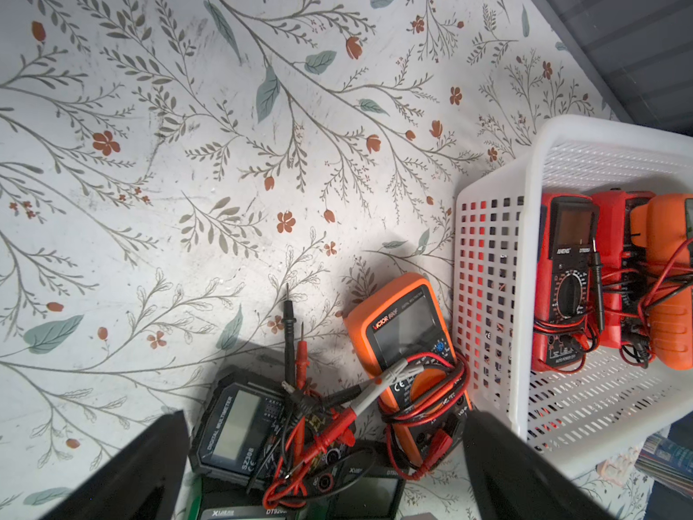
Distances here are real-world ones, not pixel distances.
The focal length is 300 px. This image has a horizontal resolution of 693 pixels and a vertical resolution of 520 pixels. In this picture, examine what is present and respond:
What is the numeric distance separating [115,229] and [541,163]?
0.285 m

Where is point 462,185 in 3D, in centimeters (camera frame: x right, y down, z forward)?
(11.8, -7.2, 32.0)

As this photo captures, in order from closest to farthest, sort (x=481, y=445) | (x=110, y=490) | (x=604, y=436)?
(x=110, y=490)
(x=481, y=445)
(x=604, y=436)

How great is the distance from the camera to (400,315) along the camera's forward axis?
248 millimetres

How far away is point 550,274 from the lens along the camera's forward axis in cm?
33.3

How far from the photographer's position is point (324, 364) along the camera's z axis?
0.266 m

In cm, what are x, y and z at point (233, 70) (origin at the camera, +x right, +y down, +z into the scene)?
(-8.3, -12.9, 21.0)

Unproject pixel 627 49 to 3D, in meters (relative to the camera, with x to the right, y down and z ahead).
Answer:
(0.350, -0.249, 0.406)

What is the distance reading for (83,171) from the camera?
0.174 m

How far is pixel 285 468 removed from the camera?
21.0 cm

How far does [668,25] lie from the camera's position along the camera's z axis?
36.9 centimetres

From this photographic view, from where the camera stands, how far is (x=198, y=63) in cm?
19.9

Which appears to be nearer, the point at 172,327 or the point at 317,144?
the point at 172,327

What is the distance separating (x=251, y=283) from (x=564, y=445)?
30.1cm

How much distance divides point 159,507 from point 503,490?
0.312 feet

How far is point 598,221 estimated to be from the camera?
1.208ft

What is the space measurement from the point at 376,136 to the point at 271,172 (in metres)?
0.102

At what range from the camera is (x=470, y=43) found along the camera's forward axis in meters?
0.309

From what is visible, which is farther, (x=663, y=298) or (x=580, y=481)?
(x=580, y=481)

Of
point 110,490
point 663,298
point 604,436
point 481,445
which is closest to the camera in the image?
point 110,490

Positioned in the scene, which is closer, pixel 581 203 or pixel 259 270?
pixel 259 270

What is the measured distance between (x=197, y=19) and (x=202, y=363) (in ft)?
0.755

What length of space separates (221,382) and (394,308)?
0.141 m
